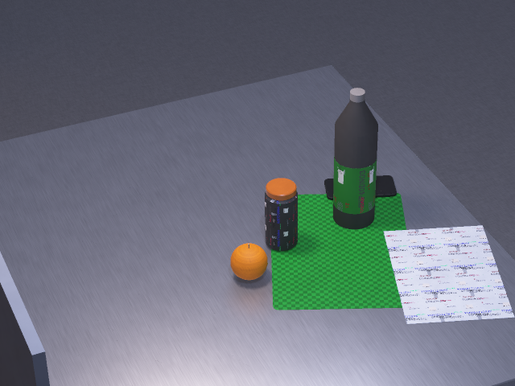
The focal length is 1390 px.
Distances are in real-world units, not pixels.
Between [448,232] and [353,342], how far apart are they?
0.404 m

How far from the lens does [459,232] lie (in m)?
2.908

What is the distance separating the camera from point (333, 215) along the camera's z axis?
9.659 feet

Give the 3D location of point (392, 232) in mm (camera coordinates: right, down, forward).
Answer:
(282, 83, 2910)

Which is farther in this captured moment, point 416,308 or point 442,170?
point 442,170

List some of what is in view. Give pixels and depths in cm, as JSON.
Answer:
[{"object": "jar", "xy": [281, 214], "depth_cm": 280.2}, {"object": "bottle", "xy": [355, 164], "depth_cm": 282.5}]

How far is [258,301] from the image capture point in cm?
273.6

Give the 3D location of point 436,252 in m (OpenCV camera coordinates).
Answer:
(0.367, 0.123, 2.852)

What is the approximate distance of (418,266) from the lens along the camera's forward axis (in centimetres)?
281.6

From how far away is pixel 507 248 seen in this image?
14.453 ft

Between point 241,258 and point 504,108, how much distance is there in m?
2.545

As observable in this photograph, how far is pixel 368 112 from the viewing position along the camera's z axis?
279.1cm

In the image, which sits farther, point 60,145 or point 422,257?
point 60,145

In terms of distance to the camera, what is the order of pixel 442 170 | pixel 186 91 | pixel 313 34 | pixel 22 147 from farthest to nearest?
pixel 313 34 > pixel 186 91 > pixel 442 170 > pixel 22 147

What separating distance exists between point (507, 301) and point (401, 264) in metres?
0.230

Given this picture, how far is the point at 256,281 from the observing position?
2.787m

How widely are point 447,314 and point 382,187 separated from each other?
0.428 meters

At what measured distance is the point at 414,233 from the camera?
290.6cm
